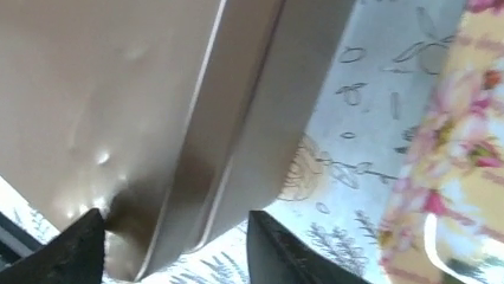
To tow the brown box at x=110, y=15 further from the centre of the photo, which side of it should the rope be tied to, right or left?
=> left
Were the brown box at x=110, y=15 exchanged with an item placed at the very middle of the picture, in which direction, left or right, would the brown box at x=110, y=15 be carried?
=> right
